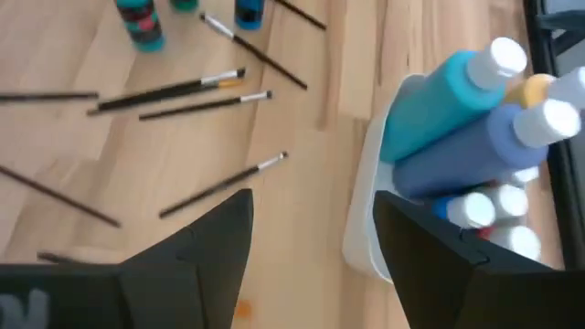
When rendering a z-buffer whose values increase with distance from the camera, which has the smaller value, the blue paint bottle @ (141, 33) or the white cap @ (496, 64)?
the white cap
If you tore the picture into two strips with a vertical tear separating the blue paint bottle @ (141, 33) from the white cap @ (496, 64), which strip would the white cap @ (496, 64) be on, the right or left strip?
right
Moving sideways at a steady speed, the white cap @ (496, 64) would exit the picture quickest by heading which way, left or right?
right
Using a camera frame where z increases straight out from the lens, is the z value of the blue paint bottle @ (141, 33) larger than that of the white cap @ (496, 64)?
yes
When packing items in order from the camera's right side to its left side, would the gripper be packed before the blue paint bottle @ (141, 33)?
yes
